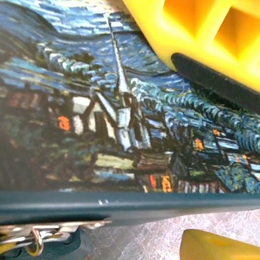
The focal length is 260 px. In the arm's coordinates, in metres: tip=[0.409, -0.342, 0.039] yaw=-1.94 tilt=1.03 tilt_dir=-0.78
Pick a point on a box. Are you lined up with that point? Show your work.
Box: at (84, 119)
Going straight down, the gripper lands at: (96, 241)
Offset right in the picture ≈ -0.034 m
Offset up in the picture ≈ 0.015 m
Picture right, in the arm's axes = (cos(yaw), sin(yaw)) = (cos(-1.94), sin(-1.94)) = (-0.361, -0.933)
Picture up, in the arm's axes = (-sin(yaw), cos(yaw)) = (0.933, -0.361)
Move = offset right × picture right + offset up × picture up = -0.034 × (-0.361, -0.933) + 0.015 × (0.933, -0.361) = (0.026, 0.026) m
New position = tip + move = (0.409, -0.342) + (0.026, 0.026) = (0.435, -0.316) m
Distance to move = √(0.026² + 0.026²) = 0.037 m
Lined up (within 0.02 m)? 0.037 ≥ 0.02, so no
